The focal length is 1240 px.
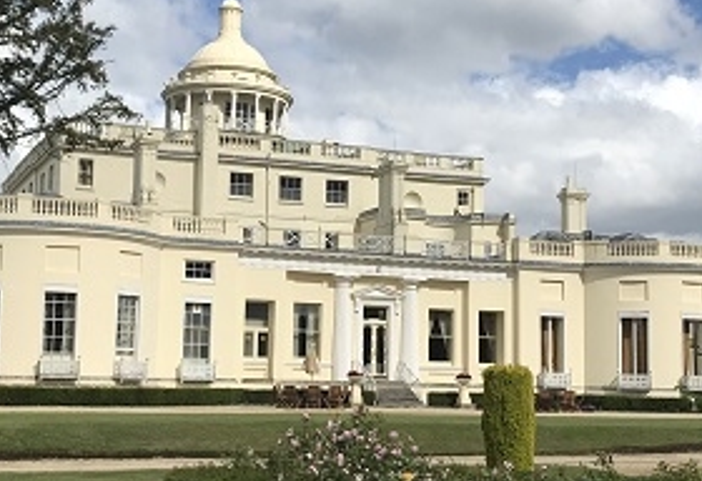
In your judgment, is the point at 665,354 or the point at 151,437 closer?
the point at 151,437

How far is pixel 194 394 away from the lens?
3844cm

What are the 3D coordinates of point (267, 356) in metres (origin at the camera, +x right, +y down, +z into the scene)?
(-2.96, 4.10, 43.87)

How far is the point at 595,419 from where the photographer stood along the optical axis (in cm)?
3551

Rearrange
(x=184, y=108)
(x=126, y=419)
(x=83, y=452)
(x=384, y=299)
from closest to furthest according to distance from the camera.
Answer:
(x=83, y=452)
(x=126, y=419)
(x=384, y=299)
(x=184, y=108)

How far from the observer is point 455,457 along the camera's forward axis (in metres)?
24.8

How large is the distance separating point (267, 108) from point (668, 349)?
72.7 ft

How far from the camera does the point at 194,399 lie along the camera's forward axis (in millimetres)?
38349

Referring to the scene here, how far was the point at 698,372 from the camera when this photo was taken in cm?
4484

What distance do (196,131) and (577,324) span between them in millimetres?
17289

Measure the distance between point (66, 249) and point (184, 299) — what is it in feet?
16.4

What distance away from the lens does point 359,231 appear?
52332 millimetres

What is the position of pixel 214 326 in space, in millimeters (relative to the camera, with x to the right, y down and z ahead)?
(-4658, 2941, 42381)

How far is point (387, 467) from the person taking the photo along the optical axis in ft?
42.7

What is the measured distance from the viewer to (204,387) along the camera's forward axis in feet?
134

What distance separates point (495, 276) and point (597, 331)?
168 inches

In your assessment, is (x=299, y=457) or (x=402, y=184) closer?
(x=299, y=457)

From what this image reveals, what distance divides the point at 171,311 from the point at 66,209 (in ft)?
17.3

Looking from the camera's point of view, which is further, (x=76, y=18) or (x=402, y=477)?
(x=76, y=18)

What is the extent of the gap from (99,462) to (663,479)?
40.7 ft

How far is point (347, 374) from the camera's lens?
44090 mm

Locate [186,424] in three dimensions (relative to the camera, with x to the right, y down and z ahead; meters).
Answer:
(-3.71, 4.16, 28.15)

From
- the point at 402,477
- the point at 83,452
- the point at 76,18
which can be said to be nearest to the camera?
the point at 402,477
